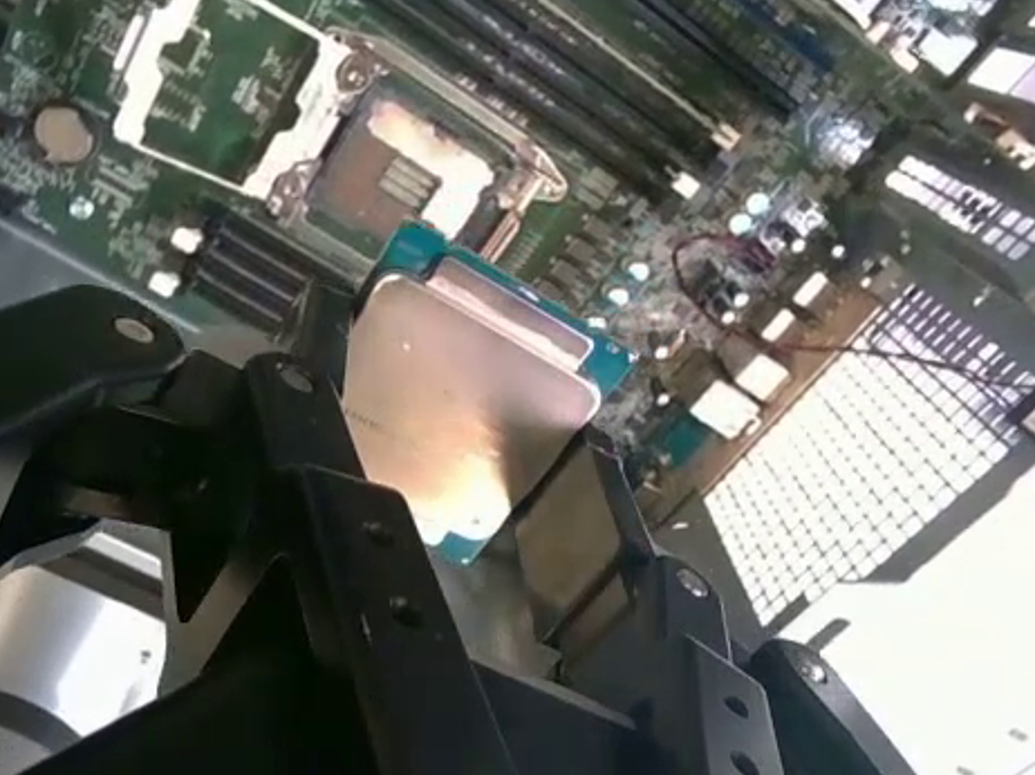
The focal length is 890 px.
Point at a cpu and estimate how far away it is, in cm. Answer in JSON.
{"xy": [460, 406], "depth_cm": 13.9}
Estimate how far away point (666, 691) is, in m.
0.092
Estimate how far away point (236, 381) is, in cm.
11.2
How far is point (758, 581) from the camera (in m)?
0.306
